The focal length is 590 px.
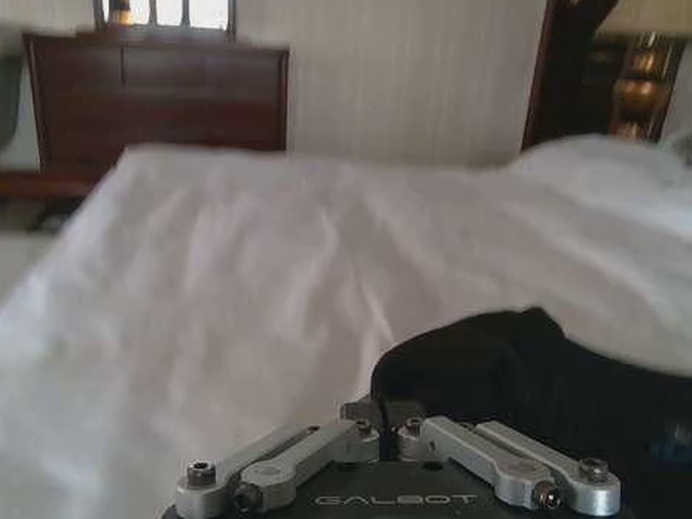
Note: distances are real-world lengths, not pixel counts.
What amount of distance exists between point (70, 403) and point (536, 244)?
28.11 inches

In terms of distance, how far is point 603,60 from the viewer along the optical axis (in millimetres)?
3276

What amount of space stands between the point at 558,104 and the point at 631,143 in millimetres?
1887

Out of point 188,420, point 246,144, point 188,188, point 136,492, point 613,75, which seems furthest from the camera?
point 613,75

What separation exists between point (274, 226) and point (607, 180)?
79.6 cm

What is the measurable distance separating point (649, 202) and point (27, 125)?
2.937 m

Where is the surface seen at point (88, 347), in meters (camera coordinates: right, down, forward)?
(-0.242, 0.083, 0.547)

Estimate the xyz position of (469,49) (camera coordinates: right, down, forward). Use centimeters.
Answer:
(71.0, -120.5, 339.1)

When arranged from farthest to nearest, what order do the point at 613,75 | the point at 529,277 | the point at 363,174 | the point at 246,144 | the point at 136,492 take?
the point at 613,75 → the point at 246,144 → the point at 363,174 → the point at 529,277 → the point at 136,492

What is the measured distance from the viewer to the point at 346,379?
1.687 feet

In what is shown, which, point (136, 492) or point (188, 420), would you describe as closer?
point (136, 492)

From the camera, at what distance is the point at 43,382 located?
0.486 m

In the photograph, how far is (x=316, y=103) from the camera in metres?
3.316

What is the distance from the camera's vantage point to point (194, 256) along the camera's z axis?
793mm

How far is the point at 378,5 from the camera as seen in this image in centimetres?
320.9

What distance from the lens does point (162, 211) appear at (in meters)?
0.985

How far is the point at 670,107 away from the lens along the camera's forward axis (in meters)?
2.473

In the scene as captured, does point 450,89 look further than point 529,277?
Yes

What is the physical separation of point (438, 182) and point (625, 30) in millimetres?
1402

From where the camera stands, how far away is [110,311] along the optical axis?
2.057 ft

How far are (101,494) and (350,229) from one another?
0.606 m

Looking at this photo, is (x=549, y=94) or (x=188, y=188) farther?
(x=549, y=94)

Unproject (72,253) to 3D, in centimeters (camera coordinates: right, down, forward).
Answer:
(-38.0, -0.8, 81.2)
